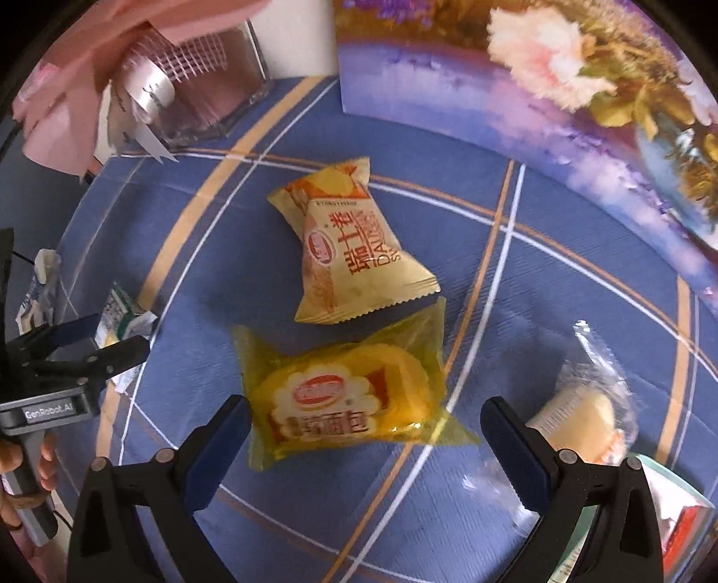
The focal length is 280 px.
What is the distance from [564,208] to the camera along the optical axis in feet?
0.498

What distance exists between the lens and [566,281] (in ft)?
0.459

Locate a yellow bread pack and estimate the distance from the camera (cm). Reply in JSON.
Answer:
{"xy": [350, 390], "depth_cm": 9.7}

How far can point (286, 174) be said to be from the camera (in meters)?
0.185

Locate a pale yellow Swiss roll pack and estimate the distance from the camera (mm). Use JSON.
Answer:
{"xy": [355, 242], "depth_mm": 117}

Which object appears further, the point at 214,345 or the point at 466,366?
the point at 214,345

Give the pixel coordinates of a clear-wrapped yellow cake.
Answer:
(584,404)

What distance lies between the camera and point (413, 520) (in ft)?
0.389

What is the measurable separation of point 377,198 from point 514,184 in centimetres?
10.2

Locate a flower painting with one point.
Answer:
(539, 81)

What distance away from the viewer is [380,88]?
162mm

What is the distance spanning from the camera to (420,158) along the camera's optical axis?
0.570ft

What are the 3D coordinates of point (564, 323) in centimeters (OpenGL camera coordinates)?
(12.1, -0.4, -13.4)

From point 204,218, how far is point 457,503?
0.863ft

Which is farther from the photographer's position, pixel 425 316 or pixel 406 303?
pixel 406 303

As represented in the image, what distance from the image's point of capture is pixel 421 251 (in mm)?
155

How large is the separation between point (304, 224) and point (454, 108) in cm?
14.7

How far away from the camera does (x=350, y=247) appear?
11.7cm

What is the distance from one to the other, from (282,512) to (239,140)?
306 millimetres

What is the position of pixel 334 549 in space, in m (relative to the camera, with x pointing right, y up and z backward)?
(-0.016, -0.136, -0.118)
